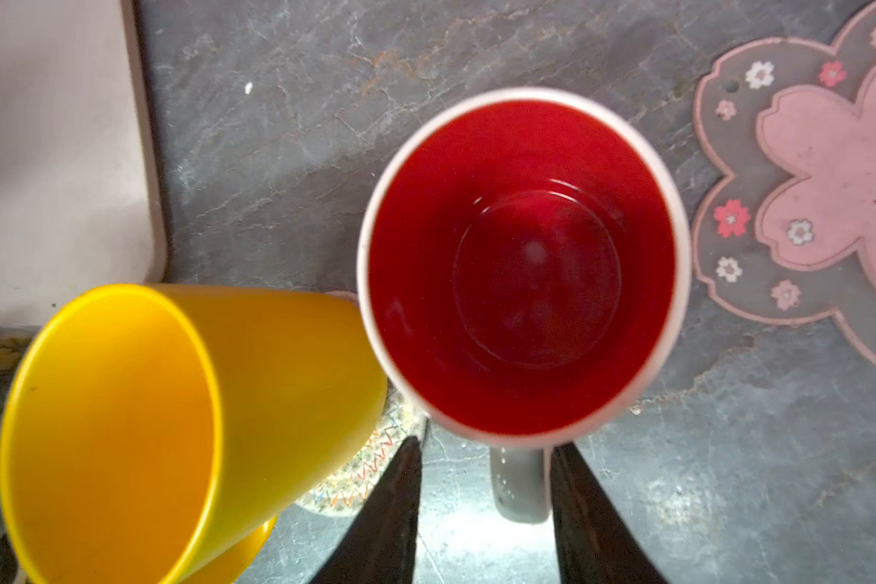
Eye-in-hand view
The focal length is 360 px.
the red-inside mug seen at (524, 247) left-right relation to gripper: right
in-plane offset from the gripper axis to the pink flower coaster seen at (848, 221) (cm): right 15.6 and up 3.1
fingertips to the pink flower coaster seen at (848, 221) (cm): 17.7
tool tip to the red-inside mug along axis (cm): 9.1
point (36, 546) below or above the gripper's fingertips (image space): below
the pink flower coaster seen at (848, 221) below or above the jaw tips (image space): above
